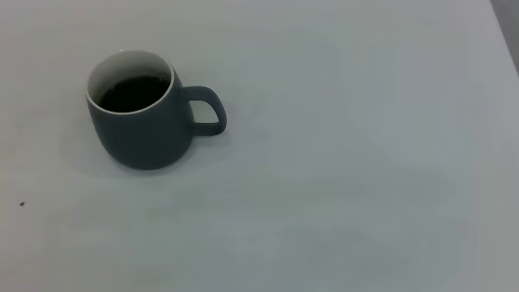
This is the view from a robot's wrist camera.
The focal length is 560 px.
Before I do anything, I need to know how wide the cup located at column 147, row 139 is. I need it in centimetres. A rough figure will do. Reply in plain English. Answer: Width-wise, the cup located at column 147, row 139 comes in at 10 cm.
